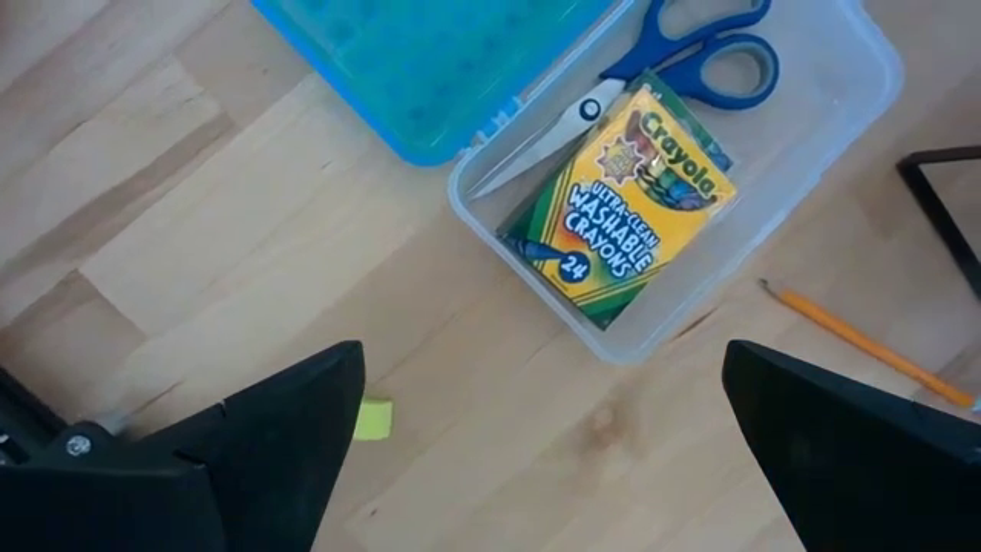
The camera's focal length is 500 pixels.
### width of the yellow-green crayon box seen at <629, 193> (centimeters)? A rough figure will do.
7 centimeters

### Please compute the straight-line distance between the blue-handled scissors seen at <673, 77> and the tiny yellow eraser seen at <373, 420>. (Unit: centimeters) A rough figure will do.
About 25 centimeters, straight-line.

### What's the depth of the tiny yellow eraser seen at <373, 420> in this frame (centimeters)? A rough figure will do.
It's roughly 27 centimeters from the lens.

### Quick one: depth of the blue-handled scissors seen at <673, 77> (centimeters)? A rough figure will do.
Roughly 26 centimeters from the viewpoint.

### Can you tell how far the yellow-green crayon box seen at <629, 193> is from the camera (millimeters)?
240 millimeters from the camera.

